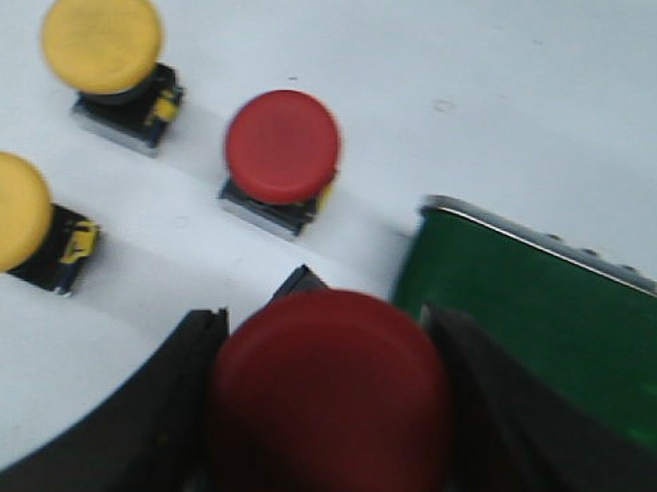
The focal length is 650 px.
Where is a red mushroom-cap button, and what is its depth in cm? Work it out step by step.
Pixel: (329, 413)
Edges: (206, 419), (450, 419)
Size in the image = 450 − 206 = 244 px
True size ≈ 3.6 cm
Distance = focal length × true size / size in the image = 650 × 3.6 / 244 = 9.6 cm
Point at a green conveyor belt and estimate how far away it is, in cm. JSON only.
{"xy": [585, 340], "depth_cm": 21.0}
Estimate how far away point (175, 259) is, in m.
0.271
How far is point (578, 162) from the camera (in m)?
0.300
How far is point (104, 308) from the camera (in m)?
0.264
